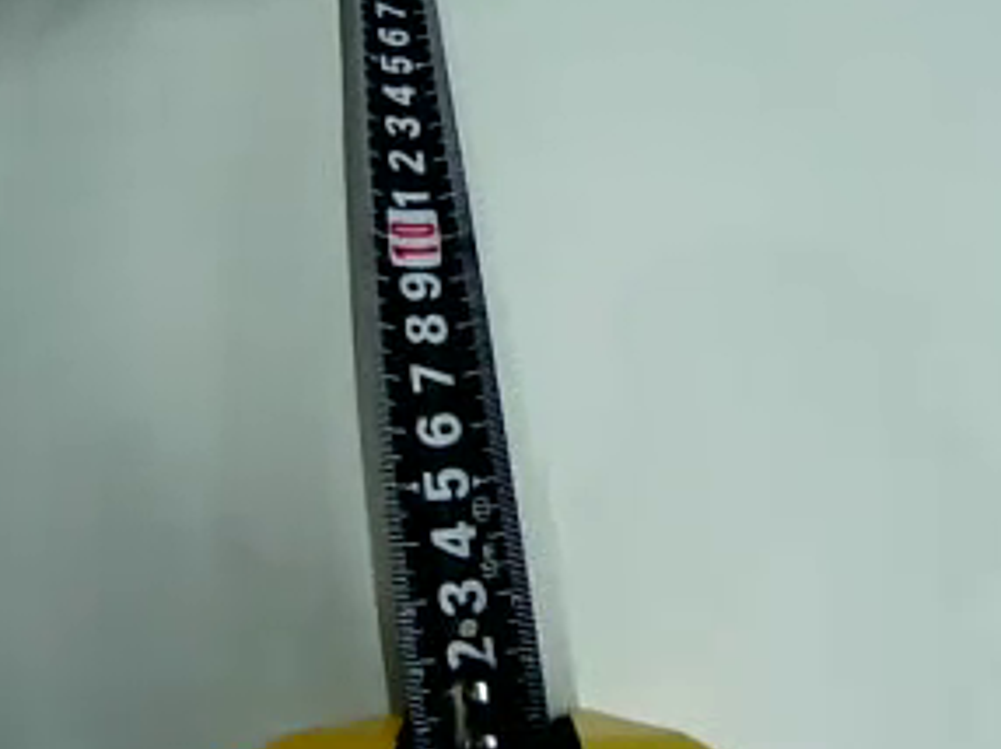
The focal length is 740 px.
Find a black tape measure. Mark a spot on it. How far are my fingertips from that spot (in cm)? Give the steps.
Where the fingertips would meet: at (486, 707), depth: about 12.5 cm
Black tape measure: at (460, 610), depth: about 12.1 cm
Forward = object depth - fingertip depth = 12.1 - 12.5 = -0.4 cm
Right of the fingertips: about -0.5 cm
Down from the fingertips: about -2.1 cm
Straight-line distance = sqrt(forward^2 + right^2 + down^2) = sqrt((-0.4)^2 + (-0.5)^2 + (-2.1)^2) = 2.2 cm
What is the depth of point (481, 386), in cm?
13.4
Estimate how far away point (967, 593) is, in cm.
12.8
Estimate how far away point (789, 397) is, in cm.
14.4
